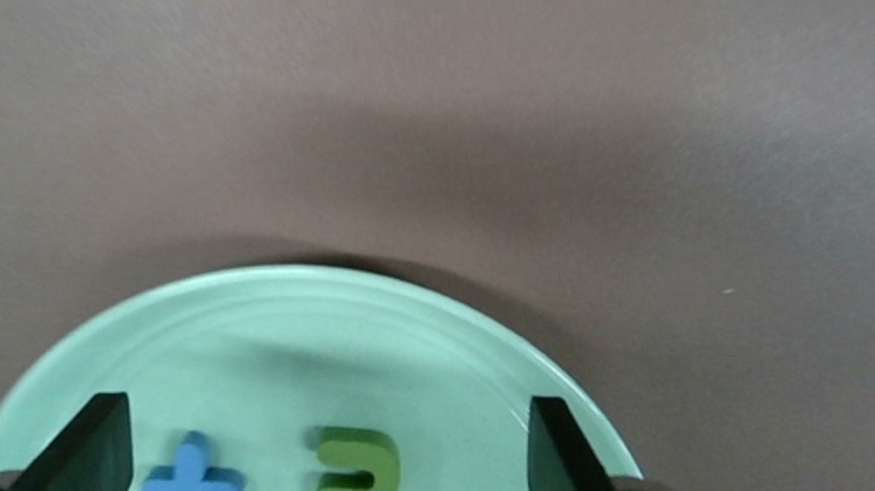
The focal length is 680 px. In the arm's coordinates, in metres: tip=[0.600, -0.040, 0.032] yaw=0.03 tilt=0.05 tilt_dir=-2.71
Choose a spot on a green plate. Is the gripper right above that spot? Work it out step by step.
Green plate: pixel (298, 347)
Spot straight below the gripper: (341, 378)
Error right in the image ~ -0.012 m
Error up in the image ~ 0.010 m
Image right, in the arm's axes = (cos(yaw), sin(yaw)) = (cos(0.03), sin(0.03)) = (1.000, 0.030)
Image up, in the arm's axes = (-sin(yaw), cos(yaw)) = (-0.030, 1.000)
Move = error right * image right + error up * image up = -0.012 * (1.000, 0.030) + 0.010 * (-0.030, 1.000) = (-0.012, 0.010) m
Goal = tip + move = (0.600, -0.040) + (-0.012, 0.010) = (0.588, -0.030) m
Length of the move = sqrt((-0.012)**2 + 0.010**2) = 0.016 m
Lined up (within 0.02 m)? 0.016 < 0.02, so yes
